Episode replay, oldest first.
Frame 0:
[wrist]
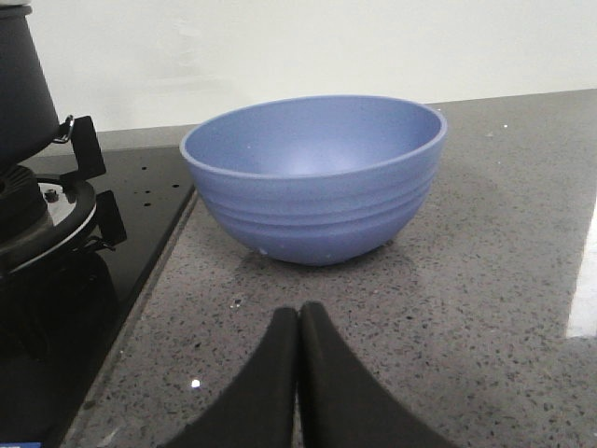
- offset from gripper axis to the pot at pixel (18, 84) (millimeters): left: 165, up: 47
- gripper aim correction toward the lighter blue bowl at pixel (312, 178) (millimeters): right: 5, up: 17
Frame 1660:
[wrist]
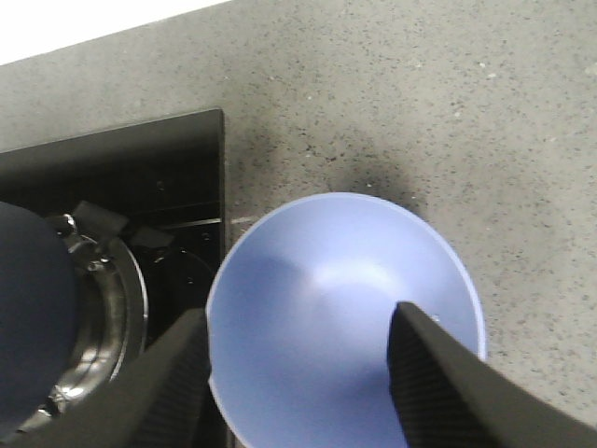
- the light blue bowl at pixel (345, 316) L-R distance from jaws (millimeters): right: 30
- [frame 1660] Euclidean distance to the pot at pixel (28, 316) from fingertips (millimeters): 209
